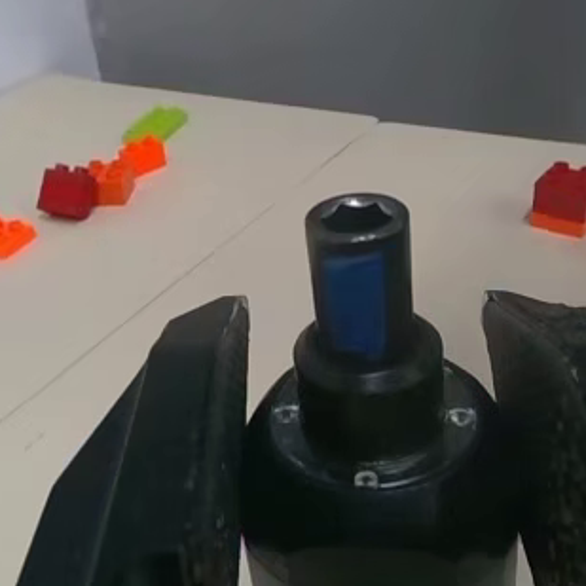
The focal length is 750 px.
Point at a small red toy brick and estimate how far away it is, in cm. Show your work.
Position in the image: (67, 192)
Edge pixels: (41, 189), (96, 195)
Size in the image = √((96 - 41)² + (195 - 189)²) = 55 px
Real size ≈ 3.4 cm
Distance from the camera = focal length × real size / size in the image = 750 × 3.4 / 55 = 46.4 cm
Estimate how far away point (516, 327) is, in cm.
8.0
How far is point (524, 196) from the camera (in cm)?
45.1
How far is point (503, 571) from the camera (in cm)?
7.9
